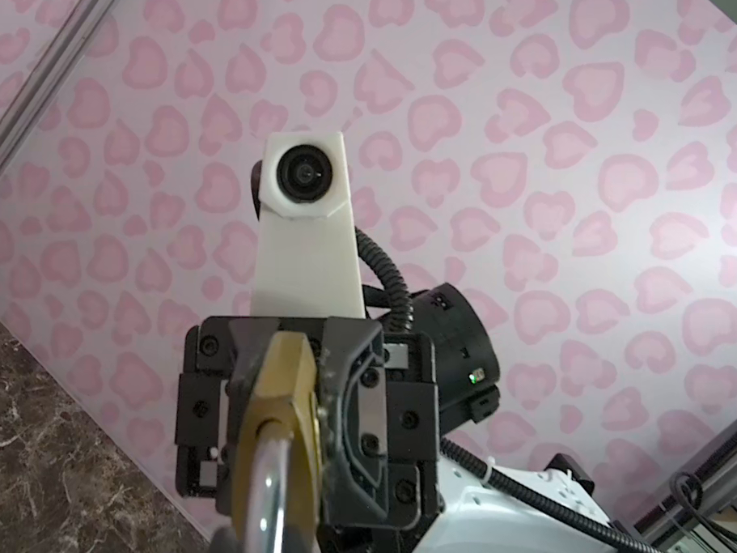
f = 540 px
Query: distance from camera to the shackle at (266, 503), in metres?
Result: 0.091 meters
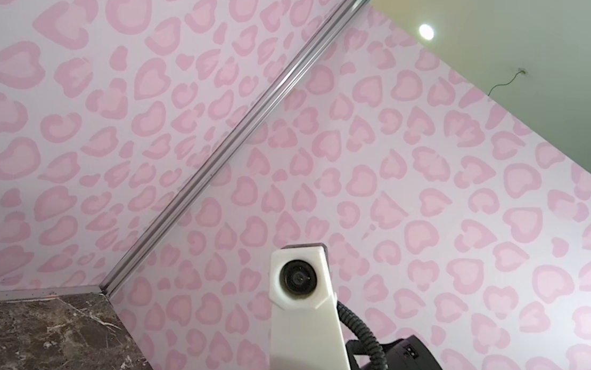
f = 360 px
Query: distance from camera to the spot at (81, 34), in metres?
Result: 0.475 meters
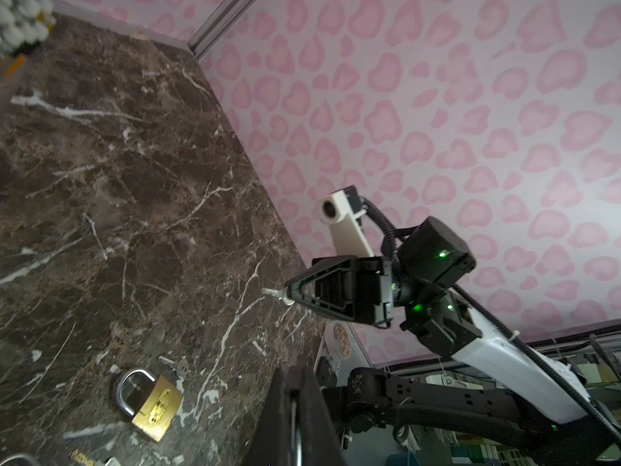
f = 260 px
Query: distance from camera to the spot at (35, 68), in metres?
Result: 0.286 meters
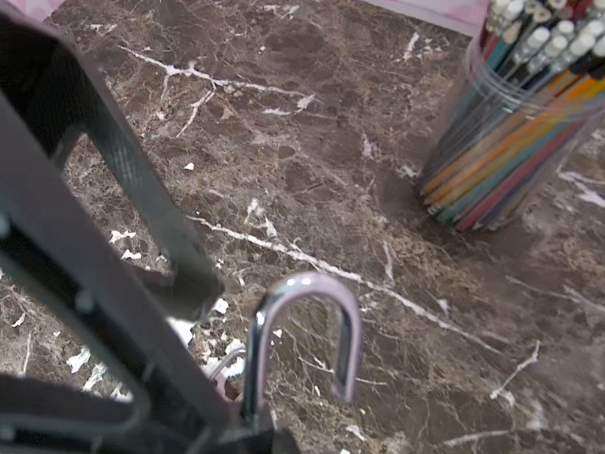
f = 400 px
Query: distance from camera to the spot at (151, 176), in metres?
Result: 0.105 meters
